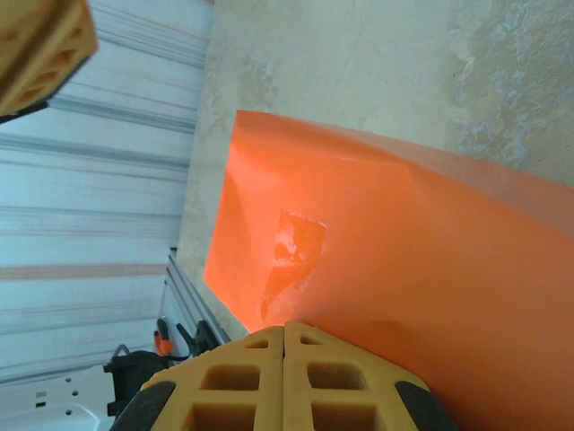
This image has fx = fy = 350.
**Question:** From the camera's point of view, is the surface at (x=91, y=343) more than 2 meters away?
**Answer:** Nope.

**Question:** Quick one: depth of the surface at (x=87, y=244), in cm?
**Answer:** 64.4 centimeters.

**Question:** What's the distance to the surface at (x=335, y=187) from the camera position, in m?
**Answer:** 0.087 meters.

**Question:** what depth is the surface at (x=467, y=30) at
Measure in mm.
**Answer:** 223 millimeters.

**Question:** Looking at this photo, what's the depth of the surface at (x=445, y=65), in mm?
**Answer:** 235 millimeters.

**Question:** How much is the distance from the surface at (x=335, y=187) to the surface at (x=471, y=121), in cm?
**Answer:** 17.5 centimeters.

